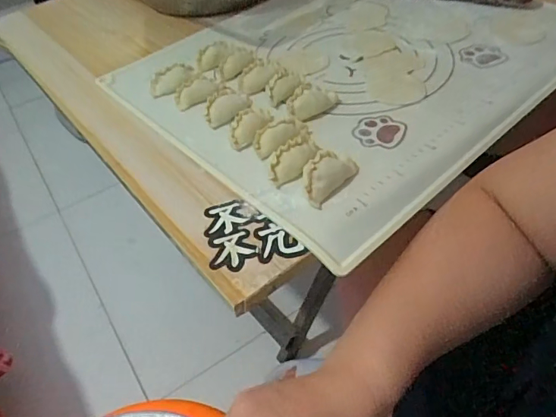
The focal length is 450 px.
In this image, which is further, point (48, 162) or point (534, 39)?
point (48, 162)

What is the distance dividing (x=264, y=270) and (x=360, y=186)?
11.4 cm

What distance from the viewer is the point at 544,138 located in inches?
13.69

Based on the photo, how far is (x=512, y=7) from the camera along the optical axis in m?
0.571

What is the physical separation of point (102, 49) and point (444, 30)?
0.464 meters

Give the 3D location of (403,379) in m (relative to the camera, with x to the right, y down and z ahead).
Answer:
(0.080, 0.109, 0.294)

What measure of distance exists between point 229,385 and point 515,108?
66.7cm

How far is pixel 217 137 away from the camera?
45.1 cm

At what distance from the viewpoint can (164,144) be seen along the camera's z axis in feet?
1.477

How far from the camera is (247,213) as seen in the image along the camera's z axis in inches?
14.84

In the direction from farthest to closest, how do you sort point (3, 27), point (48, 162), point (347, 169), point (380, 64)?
point (48, 162) → point (3, 27) → point (380, 64) → point (347, 169)

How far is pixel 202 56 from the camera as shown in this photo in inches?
21.26

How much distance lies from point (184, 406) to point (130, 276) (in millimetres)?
580

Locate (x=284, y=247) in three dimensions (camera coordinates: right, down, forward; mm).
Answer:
(5, 30, 349)

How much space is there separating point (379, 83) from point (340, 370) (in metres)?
0.315

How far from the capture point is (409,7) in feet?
1.999

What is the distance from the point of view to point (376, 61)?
52.1cm

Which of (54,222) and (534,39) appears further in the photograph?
(54,222)

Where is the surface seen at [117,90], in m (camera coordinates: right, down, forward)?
(-0.189, -0.138, 0.526)

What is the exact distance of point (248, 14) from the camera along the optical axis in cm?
64.3

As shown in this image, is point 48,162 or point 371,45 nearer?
point 371,45

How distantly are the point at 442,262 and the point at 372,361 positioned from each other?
3.51 inches

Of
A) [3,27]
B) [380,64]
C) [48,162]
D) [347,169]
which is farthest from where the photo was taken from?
[48,162]
